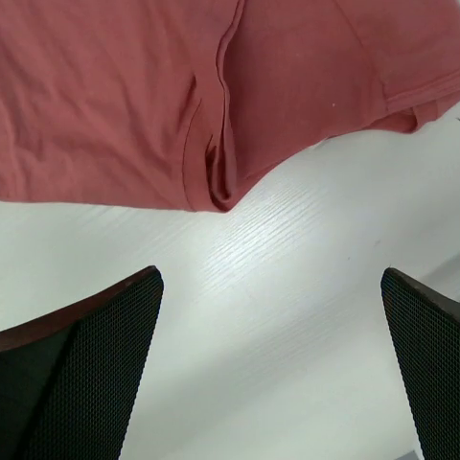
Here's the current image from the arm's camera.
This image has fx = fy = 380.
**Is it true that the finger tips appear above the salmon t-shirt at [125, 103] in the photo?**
No.

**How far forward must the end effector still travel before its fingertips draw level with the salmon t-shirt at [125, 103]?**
6.5 in.

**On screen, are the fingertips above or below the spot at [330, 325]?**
Above.

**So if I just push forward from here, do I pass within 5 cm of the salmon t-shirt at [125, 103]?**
No.

